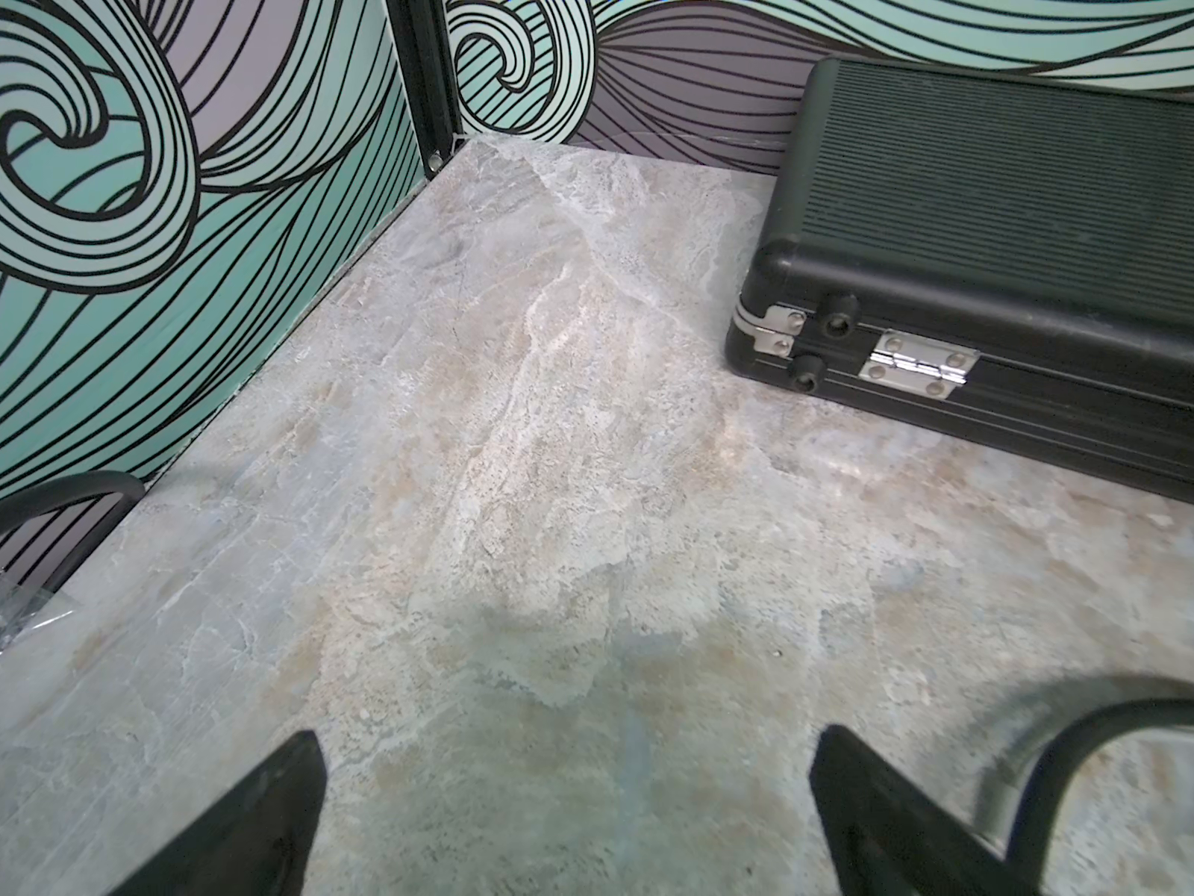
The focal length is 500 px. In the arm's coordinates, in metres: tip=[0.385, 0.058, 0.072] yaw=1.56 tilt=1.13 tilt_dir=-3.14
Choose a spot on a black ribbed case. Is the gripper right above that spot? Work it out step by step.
Black ribbed case: pixel (1024, 233)
Spot straight below the gripper: (578, 791)
Error right in the image ≈ 0.178 m
Error up in the image ≈ 0.165 m
Image right, in the arm's axes = (cos(yaw), sin(yaw)) = (cos(1.56), sin(1.56)) = (0.011, 1.000)
Image up, in the arm's axes = (-sin(yaw), cos(yaw)) = (-1.000, 0.011)
Move = error right × image right + error up × image up = 0.178 × (0.011, 1.000) + 0.165 × (-1.000, 0.011) = (-0.163, 0.180) m
Goal = tip + move = (0.385, 0.058) + (-0.163, 0.180) = (0.222, 0.238) m
Length of the move = √((-0.163)² + 0.180²) = 0.243 m
Lined up (within 0.02 m)? 0.243 ≥ 0.02, so no
